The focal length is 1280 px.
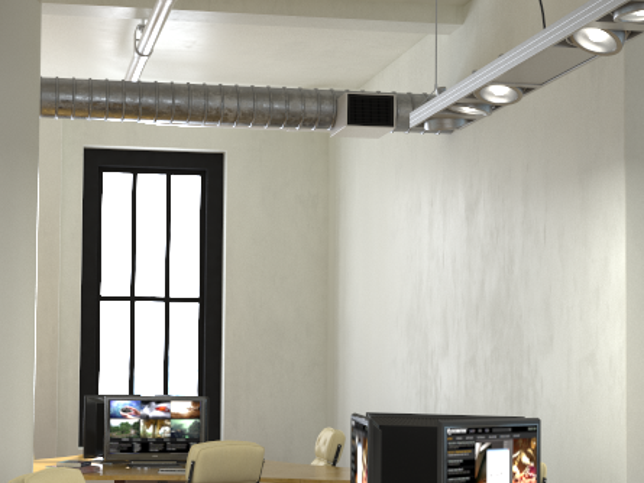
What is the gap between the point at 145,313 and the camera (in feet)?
71.7

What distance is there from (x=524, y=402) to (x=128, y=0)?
423cm

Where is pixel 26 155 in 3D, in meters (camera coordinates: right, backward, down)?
(-1.70, -7.31, -0.50)

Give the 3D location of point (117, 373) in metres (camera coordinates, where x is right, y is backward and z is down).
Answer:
(-3.46, -21.50, 2.25)

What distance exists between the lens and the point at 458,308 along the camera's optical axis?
10.4 m

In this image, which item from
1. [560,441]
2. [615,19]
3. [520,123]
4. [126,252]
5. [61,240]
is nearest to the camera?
[615,19]

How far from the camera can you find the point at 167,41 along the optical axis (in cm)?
1150

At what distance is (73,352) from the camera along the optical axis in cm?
1369

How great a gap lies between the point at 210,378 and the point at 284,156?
8.56 ft

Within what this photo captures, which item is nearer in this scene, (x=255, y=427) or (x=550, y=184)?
(x=550, y=184)

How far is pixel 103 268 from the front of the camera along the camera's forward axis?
70.6 ft

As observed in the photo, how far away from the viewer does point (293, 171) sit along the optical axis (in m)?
14.5

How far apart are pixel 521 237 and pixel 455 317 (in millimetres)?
1420

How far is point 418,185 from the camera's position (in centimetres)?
1148

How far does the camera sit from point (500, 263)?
31.5 feet

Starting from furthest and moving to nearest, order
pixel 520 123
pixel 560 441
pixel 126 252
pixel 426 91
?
pixel 126 252 → pixel 426 91 → pixel 520 123 → pixel 560 441

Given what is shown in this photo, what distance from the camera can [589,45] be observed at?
5569mm

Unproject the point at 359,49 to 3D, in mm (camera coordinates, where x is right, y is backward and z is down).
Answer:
(323, -11909, -1736)

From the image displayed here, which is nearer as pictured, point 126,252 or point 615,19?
point 615,19

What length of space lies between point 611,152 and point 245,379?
274 inches

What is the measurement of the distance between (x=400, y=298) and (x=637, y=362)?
4.31 m

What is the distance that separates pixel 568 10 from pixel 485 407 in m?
2.97

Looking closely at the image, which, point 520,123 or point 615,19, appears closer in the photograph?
point 615,19
